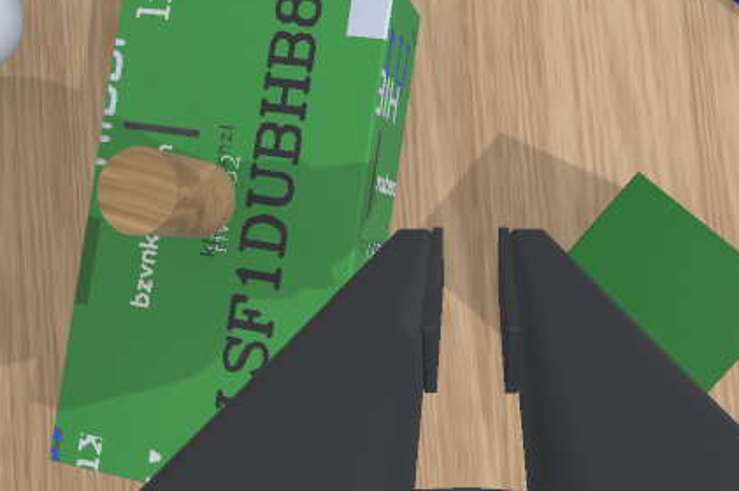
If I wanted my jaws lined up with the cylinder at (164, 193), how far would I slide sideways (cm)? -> The horizontal offset in the image from the tool tip to the cylinder at (164, 193) is 7 cm left.
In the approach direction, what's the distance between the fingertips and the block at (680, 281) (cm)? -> In the pointing direction, the distance still to close between the jaws and the block at (680, 281) is 2 cm.
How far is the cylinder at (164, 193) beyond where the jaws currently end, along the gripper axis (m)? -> Ignoring sideways offset, the cylinder at (164, 193) is ahead of the fingertips along the tool axis by 0.03 m.
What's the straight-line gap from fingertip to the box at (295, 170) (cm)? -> The Euclidean distance from the gripper fingertips to the box at (295, 170) is 7 cm.
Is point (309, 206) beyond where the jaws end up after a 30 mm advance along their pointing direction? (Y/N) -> Y
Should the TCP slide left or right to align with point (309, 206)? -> From the hand's current position, point (309, 206) is to the left.
